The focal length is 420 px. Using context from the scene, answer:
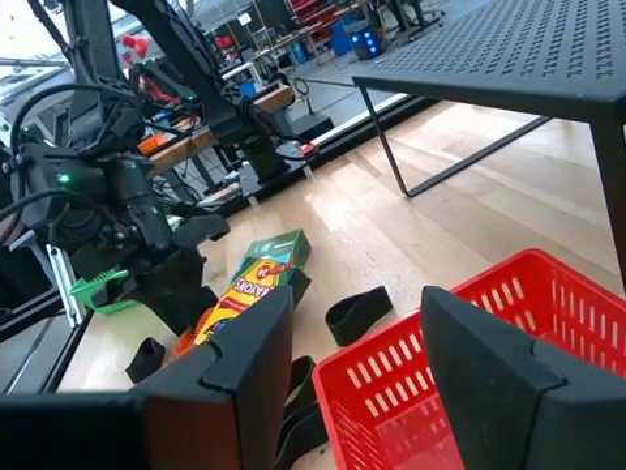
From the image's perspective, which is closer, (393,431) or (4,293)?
(393,431)

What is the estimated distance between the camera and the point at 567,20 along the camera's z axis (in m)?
0.265

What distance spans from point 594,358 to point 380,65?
0.312 metres

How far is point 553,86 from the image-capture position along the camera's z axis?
7.42 inches

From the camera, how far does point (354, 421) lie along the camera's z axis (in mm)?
242

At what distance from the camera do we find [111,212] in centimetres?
40.9

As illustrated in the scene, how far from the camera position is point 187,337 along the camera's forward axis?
1.494ft

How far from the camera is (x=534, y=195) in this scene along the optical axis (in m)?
0.395

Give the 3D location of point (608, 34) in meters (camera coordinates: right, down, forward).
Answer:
(0.154, -0.104, 0.214)

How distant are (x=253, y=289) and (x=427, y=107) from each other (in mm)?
519

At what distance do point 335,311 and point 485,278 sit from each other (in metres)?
0.141

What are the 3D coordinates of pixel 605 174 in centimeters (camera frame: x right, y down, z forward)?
(12.4, -2.6, 17.6)

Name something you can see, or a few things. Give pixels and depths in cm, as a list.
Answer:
- red basket [397,411]: 26.0 cm

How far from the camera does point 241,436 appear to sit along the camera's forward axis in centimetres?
6.2

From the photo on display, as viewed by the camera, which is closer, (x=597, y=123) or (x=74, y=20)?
(x=597, y=123)

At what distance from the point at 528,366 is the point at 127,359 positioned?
508mm

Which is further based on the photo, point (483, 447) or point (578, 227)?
point (578, 227)

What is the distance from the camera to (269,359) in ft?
0.252
